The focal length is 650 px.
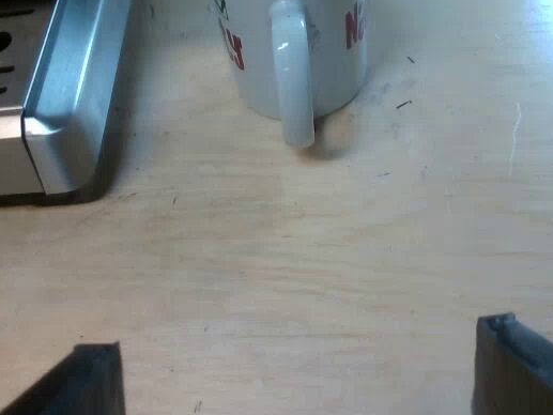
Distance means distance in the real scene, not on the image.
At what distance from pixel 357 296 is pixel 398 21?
19.7 cm

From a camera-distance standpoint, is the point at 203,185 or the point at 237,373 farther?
the point at 203,185

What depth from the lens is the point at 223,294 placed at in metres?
0.318

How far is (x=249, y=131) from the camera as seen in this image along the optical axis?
38.0 cm

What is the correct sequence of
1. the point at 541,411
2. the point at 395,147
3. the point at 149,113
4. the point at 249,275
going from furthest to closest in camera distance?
the point at 149,113, the point at 395,147, the point at 249,275, the point at 541,411

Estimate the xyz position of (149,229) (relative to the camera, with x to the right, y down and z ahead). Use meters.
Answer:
(-0.068, 0.012, 0.348)

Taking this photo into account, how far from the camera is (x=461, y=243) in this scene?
0.317 m

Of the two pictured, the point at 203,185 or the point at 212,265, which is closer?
the point at 212,265

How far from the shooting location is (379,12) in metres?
0.425

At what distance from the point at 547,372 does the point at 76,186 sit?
29.9 cm

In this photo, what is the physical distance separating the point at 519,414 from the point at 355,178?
0.852 ft

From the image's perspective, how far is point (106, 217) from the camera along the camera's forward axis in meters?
0.357

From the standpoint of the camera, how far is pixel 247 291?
31.8 centimetres

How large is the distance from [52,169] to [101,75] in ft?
0.212

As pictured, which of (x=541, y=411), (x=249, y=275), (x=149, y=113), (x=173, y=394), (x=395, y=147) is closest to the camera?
(x=541, y=411)

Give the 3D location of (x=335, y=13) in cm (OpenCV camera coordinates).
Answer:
(2.9, -9.5, 32.6)

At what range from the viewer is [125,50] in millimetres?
436

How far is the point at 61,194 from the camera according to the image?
37.1 cm

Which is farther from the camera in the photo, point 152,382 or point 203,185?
point 203,185

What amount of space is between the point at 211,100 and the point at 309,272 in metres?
0.137

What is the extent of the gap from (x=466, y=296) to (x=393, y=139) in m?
0.102

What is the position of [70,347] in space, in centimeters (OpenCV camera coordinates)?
(-9.9, 6.7, 31.4)

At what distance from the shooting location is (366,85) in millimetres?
388
